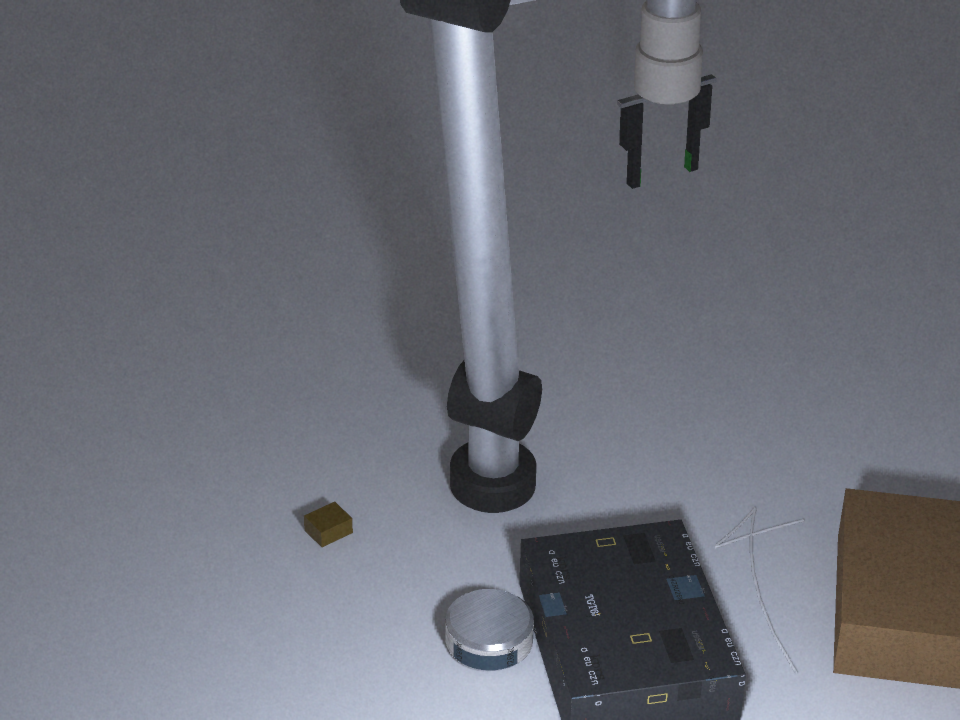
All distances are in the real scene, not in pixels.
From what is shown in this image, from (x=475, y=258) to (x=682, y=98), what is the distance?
48.8 centimetres

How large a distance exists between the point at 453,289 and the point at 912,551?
0.702 metres

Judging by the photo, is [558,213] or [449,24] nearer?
[449,24]

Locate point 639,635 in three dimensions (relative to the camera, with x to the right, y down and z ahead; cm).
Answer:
(14.9, 25.7, 192.7)

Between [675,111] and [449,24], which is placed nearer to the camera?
[449,24]

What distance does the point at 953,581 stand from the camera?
1985 millimetres

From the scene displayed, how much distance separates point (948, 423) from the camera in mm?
2286

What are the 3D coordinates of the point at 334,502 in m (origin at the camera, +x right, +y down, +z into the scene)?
(-0.151, 0.148, 2.135)

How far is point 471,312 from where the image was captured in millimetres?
1995

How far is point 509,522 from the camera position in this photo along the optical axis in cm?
214.5

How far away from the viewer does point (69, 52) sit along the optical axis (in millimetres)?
2933

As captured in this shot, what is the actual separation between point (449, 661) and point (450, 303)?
0.592m

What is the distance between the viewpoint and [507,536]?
2127 millimetres

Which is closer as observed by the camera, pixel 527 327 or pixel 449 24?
pixel 449 24

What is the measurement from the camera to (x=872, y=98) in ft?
9.380

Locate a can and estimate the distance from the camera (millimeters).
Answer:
[489, 629], 1969 millimeters

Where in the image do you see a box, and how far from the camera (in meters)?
[630, 626], 1.936 meters

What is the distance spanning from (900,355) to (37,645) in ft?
3.391

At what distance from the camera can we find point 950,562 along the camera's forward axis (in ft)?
6.583
